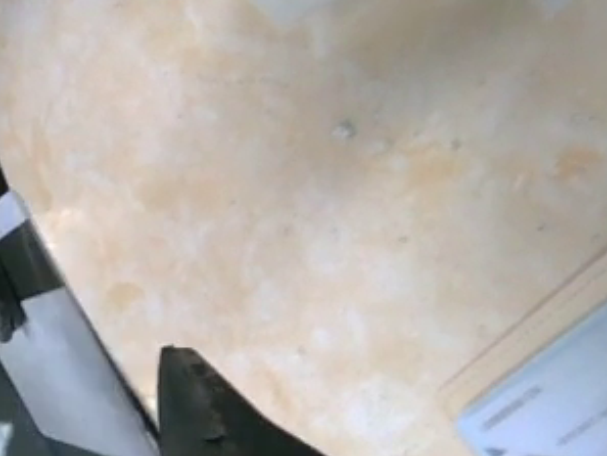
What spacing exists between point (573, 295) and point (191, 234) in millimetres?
162

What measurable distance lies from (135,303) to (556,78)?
21.2 cm

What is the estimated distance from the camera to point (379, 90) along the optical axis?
1.129ft

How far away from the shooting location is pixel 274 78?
1.213ft

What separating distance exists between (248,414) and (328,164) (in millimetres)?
251

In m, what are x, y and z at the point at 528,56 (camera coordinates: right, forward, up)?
(0.070, 0.313, 0.056)

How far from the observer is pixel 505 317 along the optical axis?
322 millimetres

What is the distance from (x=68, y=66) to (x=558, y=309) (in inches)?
10.32

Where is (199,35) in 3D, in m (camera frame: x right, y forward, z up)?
(-0.046, 0.391, 0.085)

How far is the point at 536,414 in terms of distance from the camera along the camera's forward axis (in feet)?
1.004

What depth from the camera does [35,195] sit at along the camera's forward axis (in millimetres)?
461

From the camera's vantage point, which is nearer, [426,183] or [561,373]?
[561,373]

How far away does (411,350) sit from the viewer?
0.341m

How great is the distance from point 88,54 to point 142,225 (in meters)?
0.093

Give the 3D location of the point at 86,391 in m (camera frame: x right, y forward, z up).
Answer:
(-0.042, 0.170, -0.032)

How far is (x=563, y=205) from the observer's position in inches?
12.17

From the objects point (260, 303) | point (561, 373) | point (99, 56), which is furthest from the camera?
point (99, 56)

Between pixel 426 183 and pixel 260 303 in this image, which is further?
pixel 260 303

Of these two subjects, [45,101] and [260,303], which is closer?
[260,303]

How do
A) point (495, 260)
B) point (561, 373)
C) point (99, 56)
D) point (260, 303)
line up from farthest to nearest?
point (99, 56), point (260, 303), point (495, 260), point (561, 373)

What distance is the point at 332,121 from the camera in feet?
1.167

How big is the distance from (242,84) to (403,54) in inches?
2.90

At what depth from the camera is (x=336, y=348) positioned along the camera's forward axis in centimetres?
35.9
